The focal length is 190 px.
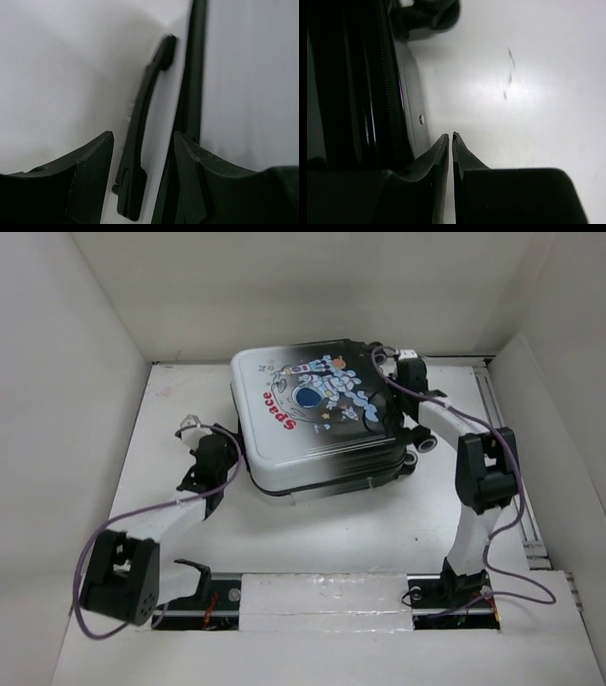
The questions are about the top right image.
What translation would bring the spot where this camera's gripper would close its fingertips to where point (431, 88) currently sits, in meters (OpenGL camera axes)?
(-0.028, 0.051, -0.085)

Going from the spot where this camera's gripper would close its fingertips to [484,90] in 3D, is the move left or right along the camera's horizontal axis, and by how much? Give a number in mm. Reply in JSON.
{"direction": "right", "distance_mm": 39}

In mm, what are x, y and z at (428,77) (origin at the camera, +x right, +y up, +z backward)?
(-37, 45, -235)

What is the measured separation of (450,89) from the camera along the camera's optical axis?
0.23 meters

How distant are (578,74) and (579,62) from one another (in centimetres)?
1.5

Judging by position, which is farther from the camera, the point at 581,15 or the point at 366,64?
the point at 581,15

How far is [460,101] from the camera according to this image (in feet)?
0.77

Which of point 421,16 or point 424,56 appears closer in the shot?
point 421,16

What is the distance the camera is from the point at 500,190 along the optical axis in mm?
31

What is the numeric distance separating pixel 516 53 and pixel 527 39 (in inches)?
0.87

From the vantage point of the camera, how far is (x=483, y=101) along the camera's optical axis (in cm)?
23.2

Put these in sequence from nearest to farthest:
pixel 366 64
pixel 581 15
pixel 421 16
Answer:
pixel 366 64, pixel 421 16, pixel 581 15

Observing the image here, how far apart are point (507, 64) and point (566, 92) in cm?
8.3

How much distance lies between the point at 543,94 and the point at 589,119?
0.217ft

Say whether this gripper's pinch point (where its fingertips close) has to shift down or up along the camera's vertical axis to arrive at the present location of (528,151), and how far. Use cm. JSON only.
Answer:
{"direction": "down", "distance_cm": 2.9}

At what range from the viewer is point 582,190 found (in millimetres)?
229

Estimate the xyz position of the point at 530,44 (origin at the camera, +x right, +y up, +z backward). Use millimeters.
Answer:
(91, 86, -229)

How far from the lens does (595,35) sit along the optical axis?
0.743ft

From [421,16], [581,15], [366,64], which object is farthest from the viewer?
[581,15]

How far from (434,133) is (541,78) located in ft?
0.49

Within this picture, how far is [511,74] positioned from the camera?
230 millimetres

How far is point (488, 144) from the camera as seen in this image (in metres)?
0.23

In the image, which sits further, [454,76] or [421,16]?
[454,76]

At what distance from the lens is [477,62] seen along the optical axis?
0.23 m

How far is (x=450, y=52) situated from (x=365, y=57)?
13.1 cm

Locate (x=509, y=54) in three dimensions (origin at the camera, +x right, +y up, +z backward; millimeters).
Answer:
(65, 73, -230)

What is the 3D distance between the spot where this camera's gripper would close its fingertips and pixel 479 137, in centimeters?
9.1
